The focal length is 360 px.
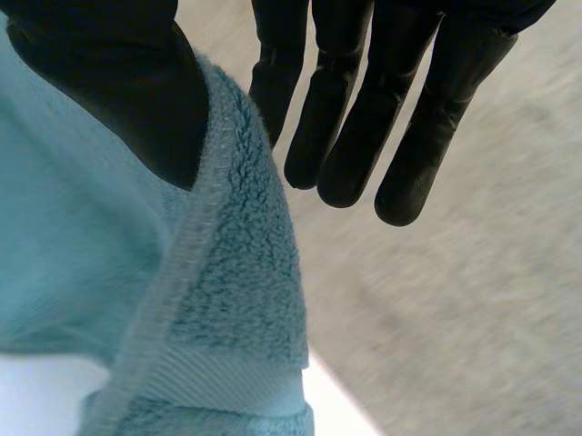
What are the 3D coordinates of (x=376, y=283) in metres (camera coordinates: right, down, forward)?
(0.163, 0.126, 0.654)

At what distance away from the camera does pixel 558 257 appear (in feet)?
1.779

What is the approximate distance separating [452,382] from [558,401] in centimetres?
14.9

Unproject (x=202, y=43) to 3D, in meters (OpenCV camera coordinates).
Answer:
(-0.191, -0.385, 0.796)

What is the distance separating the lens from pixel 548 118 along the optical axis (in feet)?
1.778

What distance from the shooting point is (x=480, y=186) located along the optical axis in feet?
1.912

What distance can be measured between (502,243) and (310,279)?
0.339 m

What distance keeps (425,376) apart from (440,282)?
0.554 feet

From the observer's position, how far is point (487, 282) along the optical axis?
582 mm

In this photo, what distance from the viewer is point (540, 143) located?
0.547 m

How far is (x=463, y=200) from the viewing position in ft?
1.947

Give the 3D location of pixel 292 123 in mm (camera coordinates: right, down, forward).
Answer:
(9, -182, 711)

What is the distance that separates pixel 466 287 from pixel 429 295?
0.201 feet

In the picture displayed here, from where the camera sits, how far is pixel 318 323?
0.700m

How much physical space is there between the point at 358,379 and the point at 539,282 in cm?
35.0

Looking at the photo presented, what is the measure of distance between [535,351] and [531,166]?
0.291 meters

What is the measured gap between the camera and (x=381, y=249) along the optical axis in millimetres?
649

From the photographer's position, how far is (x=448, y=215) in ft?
1.978
